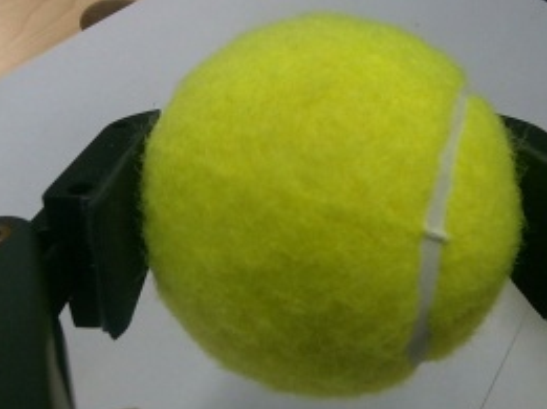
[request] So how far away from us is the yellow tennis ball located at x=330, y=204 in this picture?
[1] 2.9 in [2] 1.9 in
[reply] 2
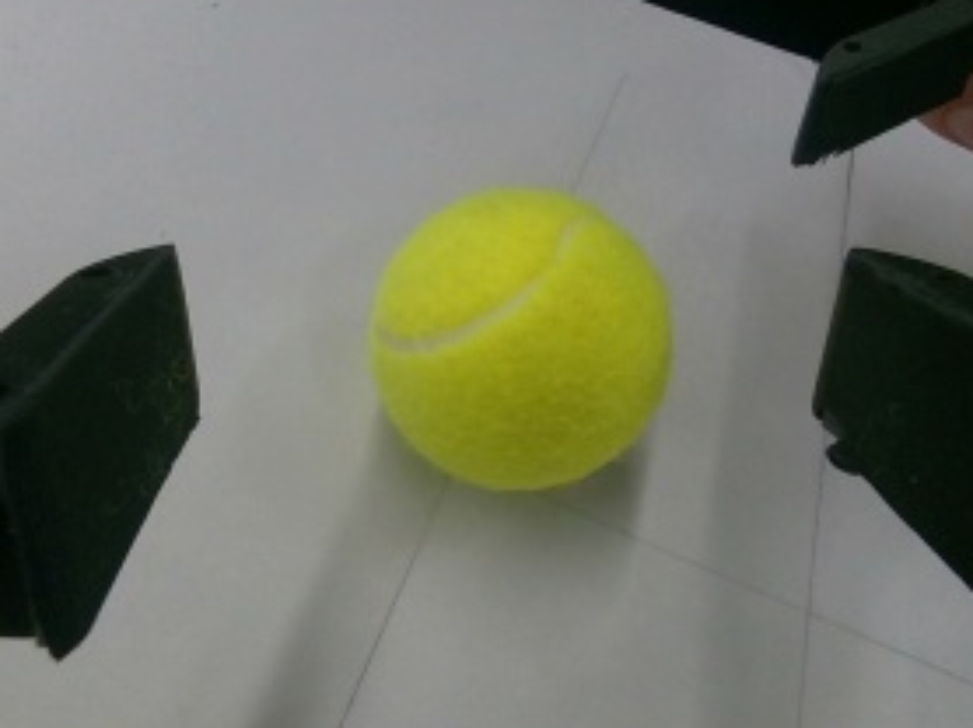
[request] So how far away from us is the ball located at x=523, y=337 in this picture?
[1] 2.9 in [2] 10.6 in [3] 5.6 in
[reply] 3
